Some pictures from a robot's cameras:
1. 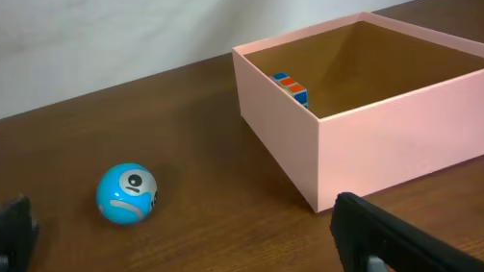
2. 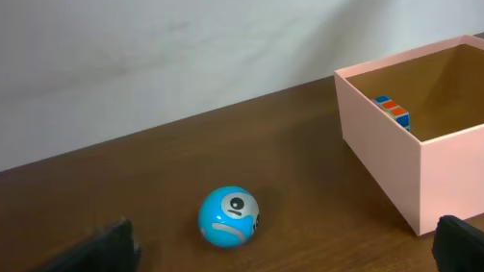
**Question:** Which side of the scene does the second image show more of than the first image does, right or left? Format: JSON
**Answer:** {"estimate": "left"}

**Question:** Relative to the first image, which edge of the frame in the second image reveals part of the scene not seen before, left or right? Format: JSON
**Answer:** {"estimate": "left"}

